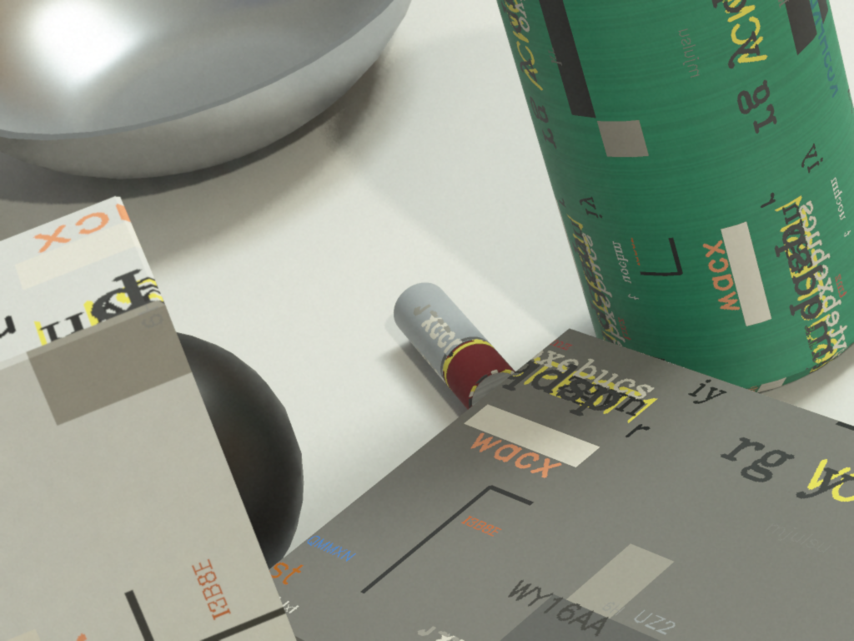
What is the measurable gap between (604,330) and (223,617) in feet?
0.742

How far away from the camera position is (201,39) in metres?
0.891

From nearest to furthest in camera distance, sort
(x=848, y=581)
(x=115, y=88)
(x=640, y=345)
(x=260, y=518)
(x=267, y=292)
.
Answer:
(x=848, y=581)
(x=260, y=518)
(x=640, y=345)
(x=267, y=292)
(x=115, y=88)

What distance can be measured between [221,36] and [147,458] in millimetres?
453

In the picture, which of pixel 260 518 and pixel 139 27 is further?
pixel 139 27

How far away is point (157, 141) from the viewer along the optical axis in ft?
2.574

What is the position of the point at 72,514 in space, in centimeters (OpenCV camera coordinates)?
(-5.4, 3.0, 45.0)

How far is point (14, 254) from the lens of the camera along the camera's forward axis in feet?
1.513

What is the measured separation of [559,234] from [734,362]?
0.103 meters

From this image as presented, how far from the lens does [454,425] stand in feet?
2.092

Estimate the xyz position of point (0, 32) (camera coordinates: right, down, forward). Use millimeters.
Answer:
(-128, -86, 879)

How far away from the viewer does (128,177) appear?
0.814 m

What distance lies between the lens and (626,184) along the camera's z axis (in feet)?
2.088

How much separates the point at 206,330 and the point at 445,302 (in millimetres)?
77

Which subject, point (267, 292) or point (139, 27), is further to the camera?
point (139, 27)

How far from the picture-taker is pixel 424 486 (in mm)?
622

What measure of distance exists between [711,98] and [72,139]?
22.6 centimetres

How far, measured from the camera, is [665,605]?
567 mm

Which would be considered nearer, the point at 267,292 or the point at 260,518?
the point at 260,518

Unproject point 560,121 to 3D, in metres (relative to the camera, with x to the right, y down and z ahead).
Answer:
(0.029, -0.043, 0.638)

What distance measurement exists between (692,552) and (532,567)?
3.3 centimetres

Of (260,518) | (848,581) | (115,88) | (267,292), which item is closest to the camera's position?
(848,581)

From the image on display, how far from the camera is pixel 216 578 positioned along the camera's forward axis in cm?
46.2
